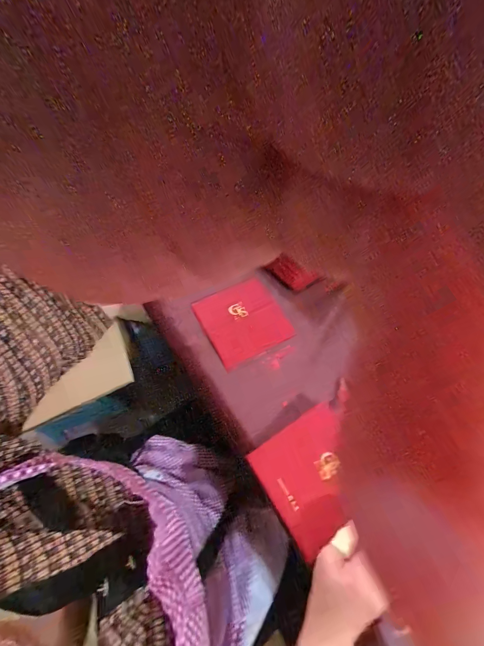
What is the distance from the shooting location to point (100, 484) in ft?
0.839

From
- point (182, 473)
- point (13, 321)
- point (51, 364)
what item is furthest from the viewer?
point (182, 473)

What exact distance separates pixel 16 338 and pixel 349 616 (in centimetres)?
42.0

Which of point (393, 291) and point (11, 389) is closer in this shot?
point (11, 389)

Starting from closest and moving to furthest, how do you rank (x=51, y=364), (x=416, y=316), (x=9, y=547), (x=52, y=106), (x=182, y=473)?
1. (x=52, y=106)
2. (x=9, y=547)
3. (x=51, y=364)
4. (x=416, y=316)
5. (x=182, y=473)

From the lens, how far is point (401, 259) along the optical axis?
0.462m

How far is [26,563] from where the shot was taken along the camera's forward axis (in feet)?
0.534

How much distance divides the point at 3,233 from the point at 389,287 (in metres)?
0.545

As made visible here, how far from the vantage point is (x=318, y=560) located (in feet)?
1.058

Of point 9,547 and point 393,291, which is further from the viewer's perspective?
point 393,291

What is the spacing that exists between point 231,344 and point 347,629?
1.243 feet

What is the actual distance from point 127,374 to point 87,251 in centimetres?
22.8

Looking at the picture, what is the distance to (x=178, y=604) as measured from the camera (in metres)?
0.212

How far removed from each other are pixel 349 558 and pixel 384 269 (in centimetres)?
40.9

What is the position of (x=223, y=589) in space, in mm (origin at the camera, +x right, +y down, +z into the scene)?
(-28, 411, 429)

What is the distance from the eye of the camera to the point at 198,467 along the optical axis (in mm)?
563

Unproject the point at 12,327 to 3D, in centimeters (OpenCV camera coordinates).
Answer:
(-16.8, 0.3, 20.3)

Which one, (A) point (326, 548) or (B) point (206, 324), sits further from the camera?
(B) point (206, 324)

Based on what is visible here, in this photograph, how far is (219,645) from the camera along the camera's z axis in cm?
38.6

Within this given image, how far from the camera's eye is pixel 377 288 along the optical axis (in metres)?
0.483

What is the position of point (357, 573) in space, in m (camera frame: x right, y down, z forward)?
(0.126, 0.273, 0.303)

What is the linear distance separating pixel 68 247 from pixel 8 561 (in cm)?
31.1

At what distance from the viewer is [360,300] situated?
19.41 inches
